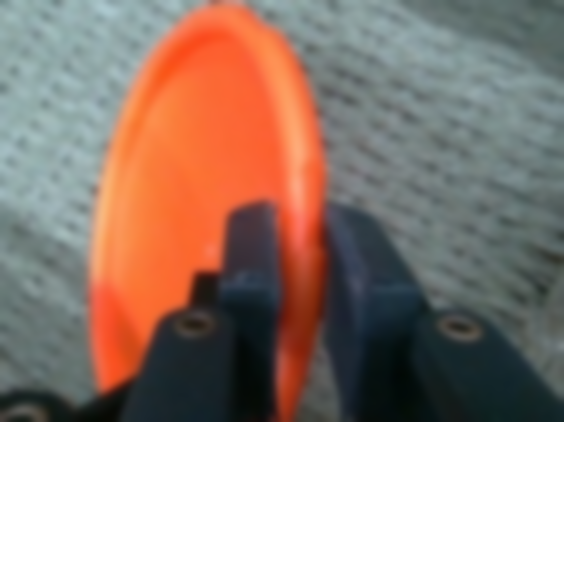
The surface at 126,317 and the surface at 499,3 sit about 7.9 inches from each other.
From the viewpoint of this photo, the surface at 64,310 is 8.7 inches away.
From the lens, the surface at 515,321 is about 8.0 inches away.
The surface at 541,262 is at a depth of 8.1 inches.
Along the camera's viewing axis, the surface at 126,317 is 7.9 inches out.
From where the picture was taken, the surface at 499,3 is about 8.7 inches away.
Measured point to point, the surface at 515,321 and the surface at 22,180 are 8.7 inches apart.
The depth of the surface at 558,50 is 8.5 inches.
